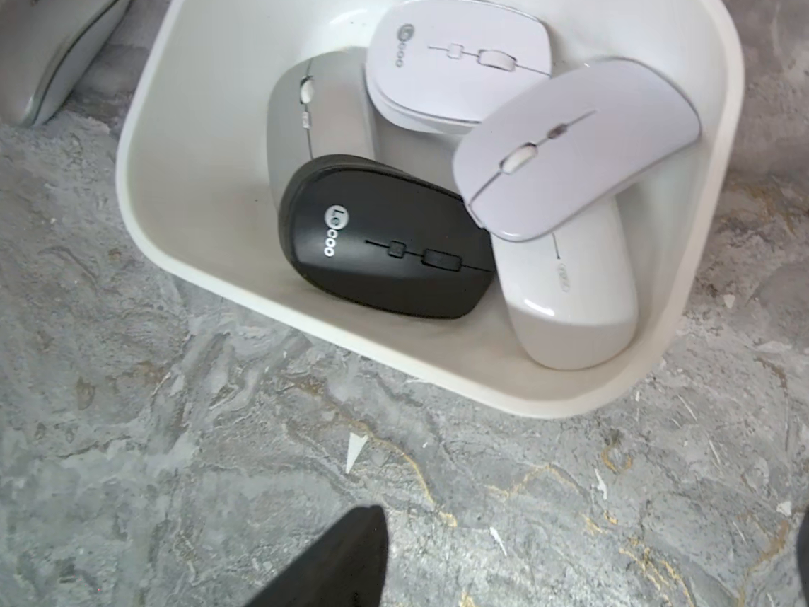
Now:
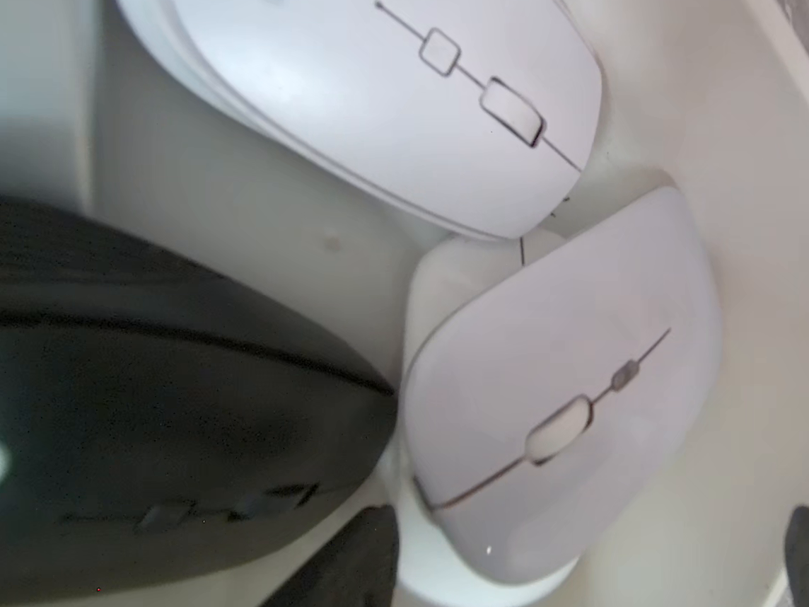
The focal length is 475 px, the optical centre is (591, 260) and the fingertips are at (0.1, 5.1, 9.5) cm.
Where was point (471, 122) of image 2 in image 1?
[477, 72]
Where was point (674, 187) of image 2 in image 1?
[620, 59]
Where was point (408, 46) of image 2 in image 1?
[443, 55]
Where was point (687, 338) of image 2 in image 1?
[618, 112]
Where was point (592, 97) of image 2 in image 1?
[542, 38]
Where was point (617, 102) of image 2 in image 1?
[565, 34]
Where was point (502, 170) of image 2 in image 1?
[500, 87]
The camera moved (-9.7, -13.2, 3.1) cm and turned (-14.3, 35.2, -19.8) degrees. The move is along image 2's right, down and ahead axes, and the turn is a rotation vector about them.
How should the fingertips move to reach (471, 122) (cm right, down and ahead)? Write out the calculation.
In image 1: (477, 72)
Lens distortion: small
Corrected for the turn = (477, 72) rotated by (14.3, -35.2, 19.8) degrees = (155, -335)
Shift in y = -335 - 122 = -457 px
Pixels from centre = -335 - 260 = -595 px
Depth = (focal length * move down - pixels from centre * move ahead) / shift = (475 * (-13.2) - (-595) * 3.1) / (-457) = (-6270 - (-1844.5)) / (-457) = -4425.5 / (-457) = 9.7 cm
Right of the camera ~ -2.4 cm
Down from the camera ~ -2.6 cm
From the fingertips = (right, down, depth) - fingertips = (-2.4, -2.6, 9.7) - (0.1, 5.1, 9.5) = (-2.5, -7.7, 0.2) cm
Between the fingers? no
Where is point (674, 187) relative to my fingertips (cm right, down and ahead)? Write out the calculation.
In image 1: (620, 59)
Lens distortion: small
Corrected for the turn = (620, 59) rotated by (14.3, -35.2, 19.8) degrees = (403, -170)
Shift in y = -170 - 187 = -357 px
Pixels from centre = -170 - 260 = -430 px
Depth = (focal length * move down - pixels from centre * move ahead) / shift = (475 * (-13.2) - (-430) * 3.1) / (-357) = (-6270 - (-1333)) / (-357) = -4937 / (-357) = 13.8 cm
Right of the camera = (x - centre x) * depth / focal length = (674 - 591) * 13.8 / 475 = 2.4 cm
Down from the camera = (y - centre y) * depth / focal length = (187 - 260) * 13.8 / 475 = -2.1 cm
From the fingertips = (right, down, depth) - fingertips = (2.4, -2.1, 13.8) - (0.1, 5.1, 9.5) = (2.3, -7.2, 4.3) cm
Between the fingers? no
